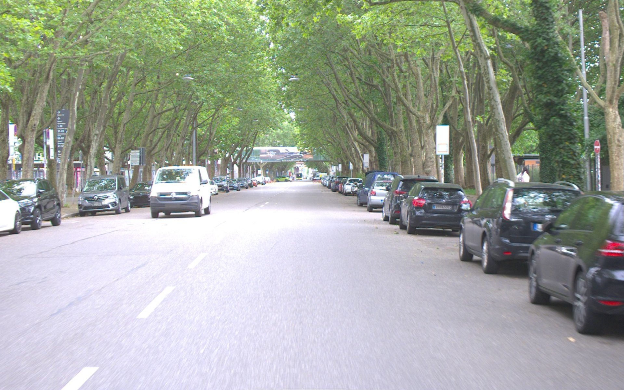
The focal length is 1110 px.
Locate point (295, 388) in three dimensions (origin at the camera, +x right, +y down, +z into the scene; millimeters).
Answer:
(-105, 1407, 7993)

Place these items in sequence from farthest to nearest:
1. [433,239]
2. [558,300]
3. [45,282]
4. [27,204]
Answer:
[27,204]
[433,239]
[45,282]
[558,300]

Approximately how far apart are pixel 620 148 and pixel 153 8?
21744 mm

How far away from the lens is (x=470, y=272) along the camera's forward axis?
18017mm

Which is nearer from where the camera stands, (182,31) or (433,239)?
(433,239)

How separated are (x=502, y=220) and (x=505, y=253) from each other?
1.75 feet

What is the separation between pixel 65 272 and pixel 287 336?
24.9ft

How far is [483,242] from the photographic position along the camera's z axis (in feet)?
62.9

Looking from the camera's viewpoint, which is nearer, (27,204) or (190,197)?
(27,204)

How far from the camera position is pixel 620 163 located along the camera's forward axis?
47.6m

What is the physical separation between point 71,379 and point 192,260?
1074 centimetres

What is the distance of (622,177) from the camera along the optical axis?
47.6 meters

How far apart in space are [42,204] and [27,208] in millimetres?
2318

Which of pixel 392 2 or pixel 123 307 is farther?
pixel 392 2

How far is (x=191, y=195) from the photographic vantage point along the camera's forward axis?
4153 cm

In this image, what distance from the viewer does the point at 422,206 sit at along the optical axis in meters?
30.0

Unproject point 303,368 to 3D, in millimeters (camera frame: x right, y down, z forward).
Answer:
(-52, 1385, 8776)

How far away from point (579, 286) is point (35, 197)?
82.0ft

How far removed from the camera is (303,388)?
7.98 metres

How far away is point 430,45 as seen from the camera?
1983 inches

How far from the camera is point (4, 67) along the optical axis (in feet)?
120

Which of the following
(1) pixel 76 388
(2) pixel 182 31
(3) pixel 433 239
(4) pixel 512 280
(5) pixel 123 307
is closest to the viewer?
(1) pixel 76 388

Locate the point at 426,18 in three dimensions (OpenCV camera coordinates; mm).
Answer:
(4192, -6155, 39982)
